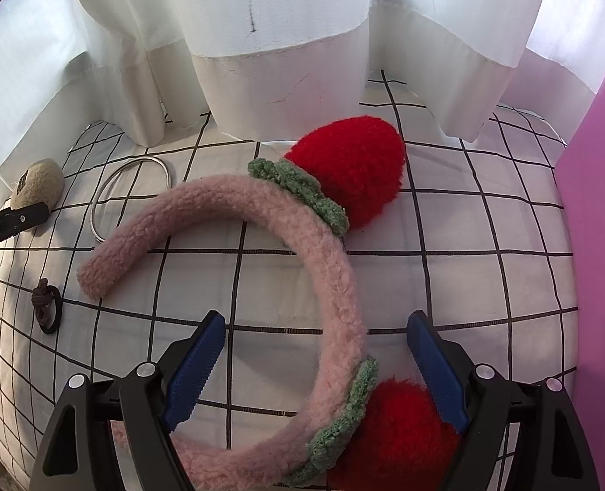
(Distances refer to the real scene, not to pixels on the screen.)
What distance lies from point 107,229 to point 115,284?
0.140ft

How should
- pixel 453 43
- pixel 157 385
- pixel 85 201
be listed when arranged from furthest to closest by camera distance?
pixel 85 201
pixel 453 43
pixel 157 385

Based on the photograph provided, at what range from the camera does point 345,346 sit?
0.083 metres

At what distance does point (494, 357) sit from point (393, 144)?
0.116m

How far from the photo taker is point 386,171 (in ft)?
0.375

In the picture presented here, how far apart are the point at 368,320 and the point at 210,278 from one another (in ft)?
0.256

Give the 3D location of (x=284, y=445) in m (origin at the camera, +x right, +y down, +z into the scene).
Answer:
(-0.007, 0.066, 0.071)

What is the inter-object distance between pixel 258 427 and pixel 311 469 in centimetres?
4.0

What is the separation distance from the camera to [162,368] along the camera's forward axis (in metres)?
0.072

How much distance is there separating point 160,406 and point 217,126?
0.176 m

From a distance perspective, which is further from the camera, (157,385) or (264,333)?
(264,333)

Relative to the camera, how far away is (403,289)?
0.388 feet

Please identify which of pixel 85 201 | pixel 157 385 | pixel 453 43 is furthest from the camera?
pixel 85 201

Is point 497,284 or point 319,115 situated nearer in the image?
point 497,284

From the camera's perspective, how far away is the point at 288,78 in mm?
117

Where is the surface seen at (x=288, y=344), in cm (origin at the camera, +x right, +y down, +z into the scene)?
(-0.6, 4.3, 11.3)

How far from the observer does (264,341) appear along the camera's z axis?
11.4 centimetres

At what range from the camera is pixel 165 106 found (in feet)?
0.521

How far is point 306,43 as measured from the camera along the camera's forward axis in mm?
101

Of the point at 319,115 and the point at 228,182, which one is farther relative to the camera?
the point at 319,115

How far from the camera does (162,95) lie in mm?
150

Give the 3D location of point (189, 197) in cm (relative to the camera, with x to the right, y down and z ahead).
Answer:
(-5.4, -2.3, 12.0)

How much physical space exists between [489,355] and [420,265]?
59 mm
